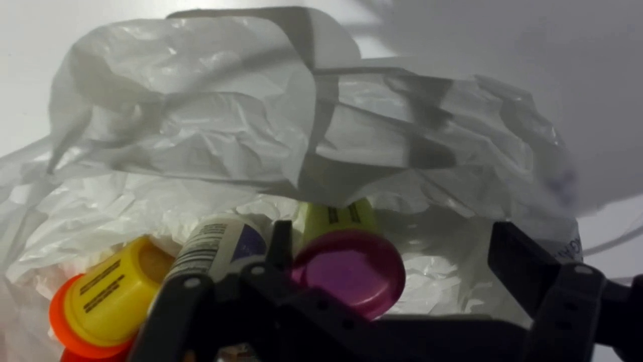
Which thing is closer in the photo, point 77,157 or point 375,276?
point 77,157

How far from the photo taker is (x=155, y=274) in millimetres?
200

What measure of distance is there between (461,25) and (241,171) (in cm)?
11.5

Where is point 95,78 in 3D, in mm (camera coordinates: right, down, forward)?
(-81, -37, 131)

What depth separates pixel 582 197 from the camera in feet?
0.682

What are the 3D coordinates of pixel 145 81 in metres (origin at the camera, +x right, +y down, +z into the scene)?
(-0.066, -0.037, 0.137)

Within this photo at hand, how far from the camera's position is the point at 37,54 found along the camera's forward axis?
17.1 cm

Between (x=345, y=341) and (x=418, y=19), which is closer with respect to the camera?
(x=345, y=341)

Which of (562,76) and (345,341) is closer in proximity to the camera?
(345,341)

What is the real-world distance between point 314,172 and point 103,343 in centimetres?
15.5

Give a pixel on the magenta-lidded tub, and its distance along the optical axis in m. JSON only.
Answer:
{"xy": [351, 271], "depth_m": 0.157}

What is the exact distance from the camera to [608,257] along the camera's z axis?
22.9 cm

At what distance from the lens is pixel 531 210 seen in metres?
0.146

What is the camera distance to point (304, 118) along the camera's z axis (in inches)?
5.31

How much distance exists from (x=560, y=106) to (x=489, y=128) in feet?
0.195

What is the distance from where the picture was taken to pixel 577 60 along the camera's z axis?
0.170 metres

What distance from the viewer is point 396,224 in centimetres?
20.7

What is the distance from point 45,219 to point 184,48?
5.02 inches
